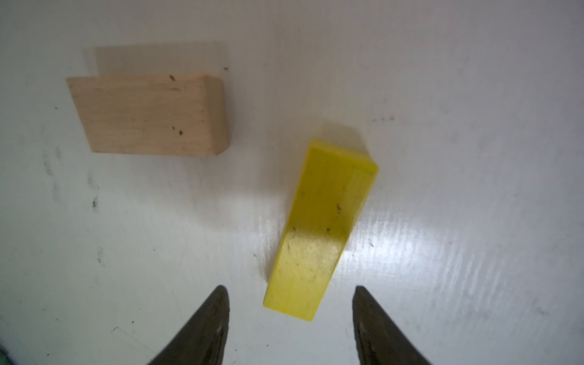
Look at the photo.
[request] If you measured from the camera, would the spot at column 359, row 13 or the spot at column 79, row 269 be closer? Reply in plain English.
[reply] I'd say the spot at column 359, row 13.
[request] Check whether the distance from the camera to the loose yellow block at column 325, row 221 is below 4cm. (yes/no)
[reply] No
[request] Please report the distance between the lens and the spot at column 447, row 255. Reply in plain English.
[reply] The spot at column 447, row 255 sits about 9.9cm away.
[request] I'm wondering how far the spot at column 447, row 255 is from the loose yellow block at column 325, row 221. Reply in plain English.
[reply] Around 6.7cm, point to point.
